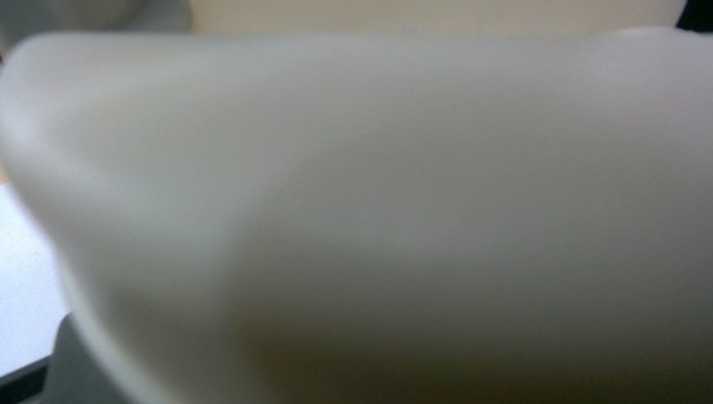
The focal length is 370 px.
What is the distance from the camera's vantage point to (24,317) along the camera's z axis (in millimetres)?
142

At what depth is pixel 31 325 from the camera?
0.139m

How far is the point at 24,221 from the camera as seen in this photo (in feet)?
0.606

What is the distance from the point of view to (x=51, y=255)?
0.166m
